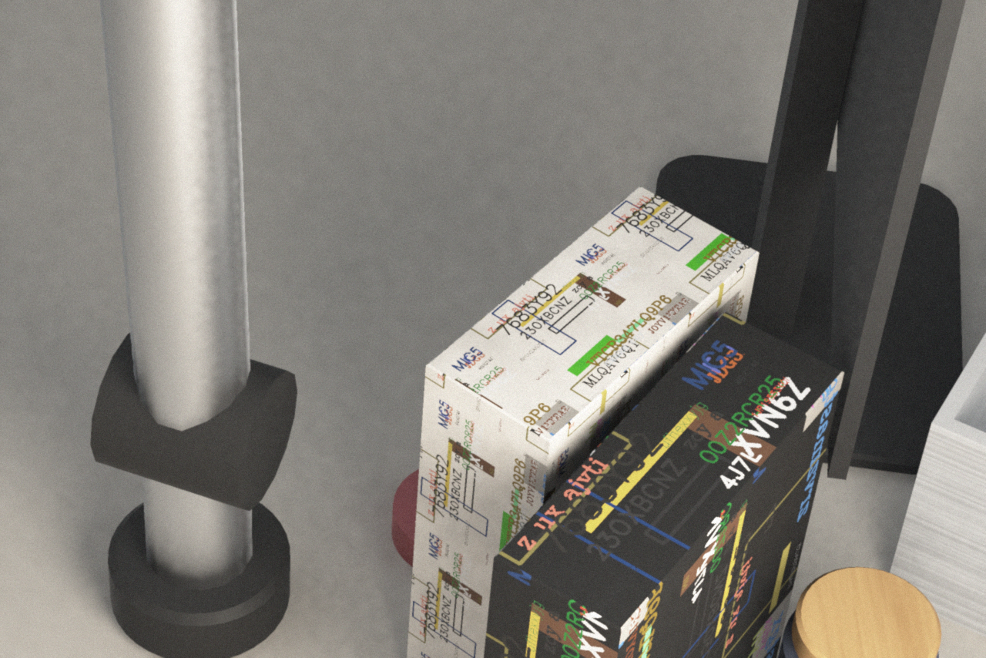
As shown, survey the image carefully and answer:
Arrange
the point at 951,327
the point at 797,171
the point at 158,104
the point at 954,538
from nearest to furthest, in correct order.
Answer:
the point at 158,104, the point at 954,538, the point at 797,171, the point at 951,327

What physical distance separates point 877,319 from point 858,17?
22.7 cm

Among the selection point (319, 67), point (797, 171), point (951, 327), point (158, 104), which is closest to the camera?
point (158, 104)

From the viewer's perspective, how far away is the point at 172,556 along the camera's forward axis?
3.628 ft

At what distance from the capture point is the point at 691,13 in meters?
1.51

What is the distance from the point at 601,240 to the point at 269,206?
0.36 meters

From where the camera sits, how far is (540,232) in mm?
1357

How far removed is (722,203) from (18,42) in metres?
0.42

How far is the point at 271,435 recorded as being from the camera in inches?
42.12

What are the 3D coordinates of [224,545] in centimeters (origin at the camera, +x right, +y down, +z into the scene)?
(-12.0, 9.7, 110.3)

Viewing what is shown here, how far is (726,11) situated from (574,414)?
0.60 meters

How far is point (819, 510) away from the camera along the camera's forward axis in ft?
4.02

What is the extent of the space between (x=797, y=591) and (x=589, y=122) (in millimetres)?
356

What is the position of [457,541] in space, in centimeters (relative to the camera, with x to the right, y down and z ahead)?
(-1.5, 9.0, 104.1)

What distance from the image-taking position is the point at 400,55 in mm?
1459

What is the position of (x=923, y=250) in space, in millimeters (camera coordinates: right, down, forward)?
(237, -43, 1352)

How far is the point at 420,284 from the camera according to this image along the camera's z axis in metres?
1.32

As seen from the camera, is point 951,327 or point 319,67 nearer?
point 951,327

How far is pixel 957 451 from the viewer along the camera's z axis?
1.11 meters

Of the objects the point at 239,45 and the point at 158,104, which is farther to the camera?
the point at 239,45

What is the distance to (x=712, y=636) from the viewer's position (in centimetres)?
101.9

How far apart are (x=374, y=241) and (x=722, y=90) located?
24.8 centimetres
